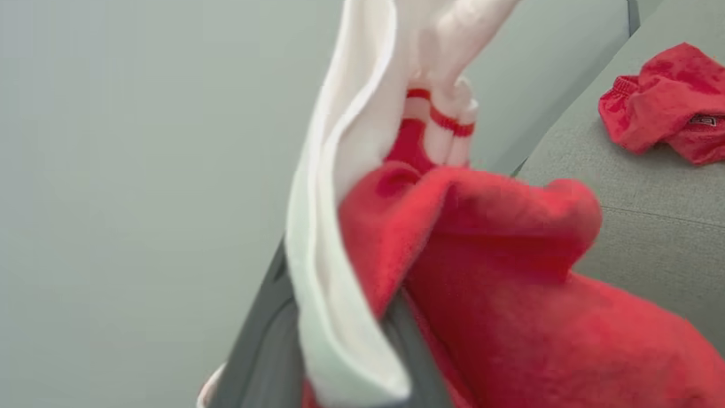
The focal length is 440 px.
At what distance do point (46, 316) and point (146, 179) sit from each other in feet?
0.62

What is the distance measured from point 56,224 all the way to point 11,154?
87 mm

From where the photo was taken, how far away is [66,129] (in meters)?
0.43

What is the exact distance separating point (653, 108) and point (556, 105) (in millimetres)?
681

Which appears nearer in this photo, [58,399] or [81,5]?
[81,5]

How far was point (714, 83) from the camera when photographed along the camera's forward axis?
477 mm

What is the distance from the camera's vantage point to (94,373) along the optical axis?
1.628ft

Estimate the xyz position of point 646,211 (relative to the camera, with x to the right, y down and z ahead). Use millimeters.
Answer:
(307, 8, 494)

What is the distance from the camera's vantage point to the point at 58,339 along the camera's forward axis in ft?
1.51

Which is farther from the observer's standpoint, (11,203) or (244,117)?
(244,117)

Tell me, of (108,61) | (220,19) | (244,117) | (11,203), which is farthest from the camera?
(244,117)

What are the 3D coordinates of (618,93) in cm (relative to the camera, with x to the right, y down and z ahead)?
(33.1, -14.4, 58.4)

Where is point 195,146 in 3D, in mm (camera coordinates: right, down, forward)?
(-213, -74, 530)

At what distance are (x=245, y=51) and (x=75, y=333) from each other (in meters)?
0.41

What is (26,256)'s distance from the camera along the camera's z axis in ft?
1.39

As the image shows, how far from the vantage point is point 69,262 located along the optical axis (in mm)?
454

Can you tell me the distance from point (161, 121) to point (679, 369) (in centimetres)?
51.6

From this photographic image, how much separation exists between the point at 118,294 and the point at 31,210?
14.2cm

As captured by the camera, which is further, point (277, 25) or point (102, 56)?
point (277, 25)

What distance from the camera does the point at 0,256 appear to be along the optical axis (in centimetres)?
40.6

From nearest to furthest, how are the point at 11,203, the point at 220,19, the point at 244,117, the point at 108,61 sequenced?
the point at 11,203 < the point at 108,61 < the point at 220,19 < the point at 244,117

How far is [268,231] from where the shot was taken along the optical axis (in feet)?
2.07

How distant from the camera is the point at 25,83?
391 millimetres
